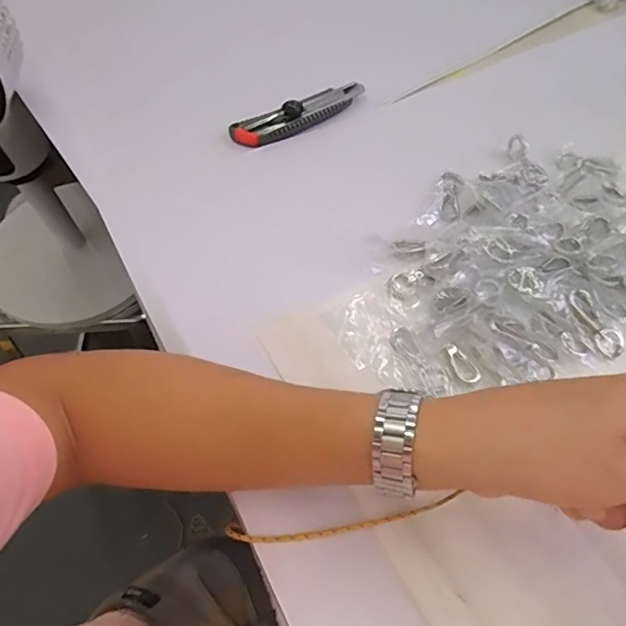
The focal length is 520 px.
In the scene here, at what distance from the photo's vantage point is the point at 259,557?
0.324m

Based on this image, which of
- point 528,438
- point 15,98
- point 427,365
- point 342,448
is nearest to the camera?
point 528,438

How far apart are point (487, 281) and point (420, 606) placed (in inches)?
9.08

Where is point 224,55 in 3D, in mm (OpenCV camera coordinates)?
(-167, -488, 988)

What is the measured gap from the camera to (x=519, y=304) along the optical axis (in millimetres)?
392

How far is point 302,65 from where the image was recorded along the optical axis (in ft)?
3.551

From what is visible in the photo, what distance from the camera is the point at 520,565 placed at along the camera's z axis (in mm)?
309

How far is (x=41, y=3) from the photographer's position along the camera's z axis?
0.855 metres

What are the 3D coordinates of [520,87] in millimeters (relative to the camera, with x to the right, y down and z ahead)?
(230, -250, 576)

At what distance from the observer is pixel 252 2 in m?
0.955

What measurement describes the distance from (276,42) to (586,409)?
1.001 metres

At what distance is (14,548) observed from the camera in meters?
0.525

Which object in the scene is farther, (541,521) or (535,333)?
(535,333)

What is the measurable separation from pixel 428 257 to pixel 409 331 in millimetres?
75

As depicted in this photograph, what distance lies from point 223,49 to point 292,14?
15.3cm

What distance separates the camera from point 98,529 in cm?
55.9

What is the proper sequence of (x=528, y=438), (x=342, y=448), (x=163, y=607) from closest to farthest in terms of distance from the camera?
(x=528, y=438), (x=342, y=448), (x=163, y=607)

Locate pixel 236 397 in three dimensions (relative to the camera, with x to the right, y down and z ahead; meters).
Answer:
(-0.044, 0.049, 0.300)

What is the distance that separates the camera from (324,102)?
0.536 metres

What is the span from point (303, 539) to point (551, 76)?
546 millimetres

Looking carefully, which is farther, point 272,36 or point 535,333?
point 272,36

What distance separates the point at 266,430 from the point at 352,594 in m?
0.124
